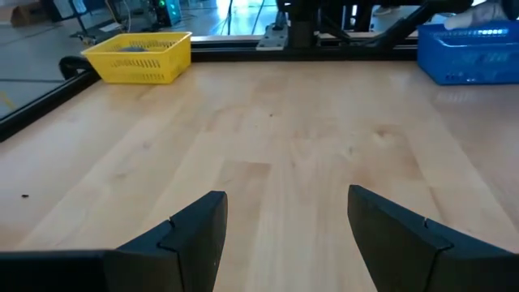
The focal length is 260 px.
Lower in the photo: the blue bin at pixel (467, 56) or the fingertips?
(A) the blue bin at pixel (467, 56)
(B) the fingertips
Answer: (B)
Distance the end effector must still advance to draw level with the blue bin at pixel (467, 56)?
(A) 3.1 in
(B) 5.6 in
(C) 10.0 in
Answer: (C)
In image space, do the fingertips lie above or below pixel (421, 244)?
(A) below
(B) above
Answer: (B)
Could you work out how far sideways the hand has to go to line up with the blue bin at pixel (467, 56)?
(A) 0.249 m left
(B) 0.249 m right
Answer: (B)
